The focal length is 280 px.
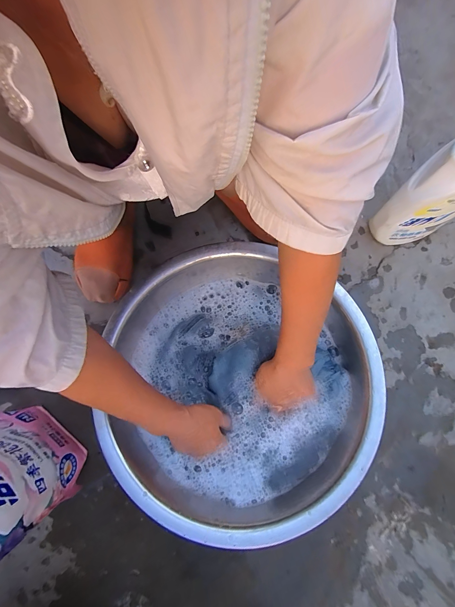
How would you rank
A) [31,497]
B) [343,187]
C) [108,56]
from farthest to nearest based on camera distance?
[31,497] → [343,187] → [108,56]

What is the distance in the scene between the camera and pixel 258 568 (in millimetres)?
421

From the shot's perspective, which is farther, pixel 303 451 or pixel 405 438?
pixel 405 438

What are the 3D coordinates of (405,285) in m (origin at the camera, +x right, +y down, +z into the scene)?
(0.345, -0.035, 0.536)

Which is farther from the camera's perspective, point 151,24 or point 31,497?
point 31,497

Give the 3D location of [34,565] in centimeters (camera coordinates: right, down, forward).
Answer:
(-30.1, 40.9, 43.3)

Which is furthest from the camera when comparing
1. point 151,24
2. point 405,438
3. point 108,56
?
point 405,438

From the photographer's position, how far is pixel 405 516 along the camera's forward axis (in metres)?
0.436

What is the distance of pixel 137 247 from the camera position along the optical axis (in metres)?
0.575

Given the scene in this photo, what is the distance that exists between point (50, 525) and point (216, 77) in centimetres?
62.9

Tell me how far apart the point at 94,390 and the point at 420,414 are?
52.2cm

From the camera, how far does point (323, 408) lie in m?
0.408

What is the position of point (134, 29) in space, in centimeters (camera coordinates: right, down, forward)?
(-4.0, -11.9, 12.0)

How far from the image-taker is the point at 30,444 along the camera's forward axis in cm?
40.3

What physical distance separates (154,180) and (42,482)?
0.414m

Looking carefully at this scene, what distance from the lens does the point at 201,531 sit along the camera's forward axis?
1.087 ft

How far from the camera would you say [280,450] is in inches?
15.52

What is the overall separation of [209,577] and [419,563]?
0.319 metres

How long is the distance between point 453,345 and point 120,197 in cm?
58.9

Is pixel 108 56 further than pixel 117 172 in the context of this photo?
No

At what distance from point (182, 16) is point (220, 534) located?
44.7 centimetres

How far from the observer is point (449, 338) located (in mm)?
506

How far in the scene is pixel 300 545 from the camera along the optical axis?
16.90 inches
